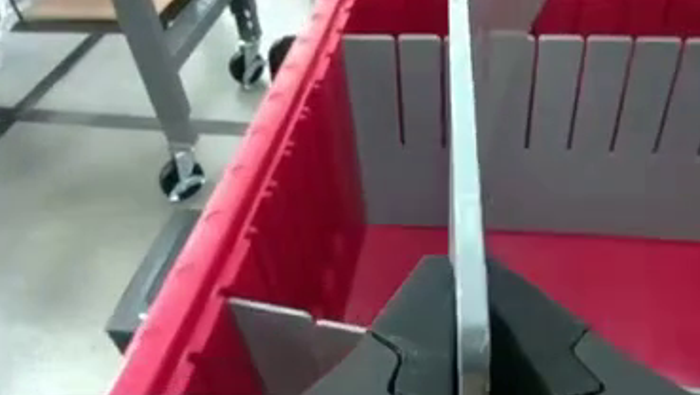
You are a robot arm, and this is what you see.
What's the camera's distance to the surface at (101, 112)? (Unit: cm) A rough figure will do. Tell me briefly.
218cm from the camera.

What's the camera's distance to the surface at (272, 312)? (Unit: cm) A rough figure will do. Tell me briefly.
26cm from the camera.

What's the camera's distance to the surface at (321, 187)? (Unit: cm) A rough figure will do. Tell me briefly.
39cm from the camera.

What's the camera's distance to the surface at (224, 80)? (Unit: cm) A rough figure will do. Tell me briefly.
221cm from the camera.

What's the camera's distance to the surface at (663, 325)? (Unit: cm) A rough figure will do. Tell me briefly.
42cm from the camera.

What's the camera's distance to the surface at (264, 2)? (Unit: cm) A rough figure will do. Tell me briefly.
261cm from the camera.

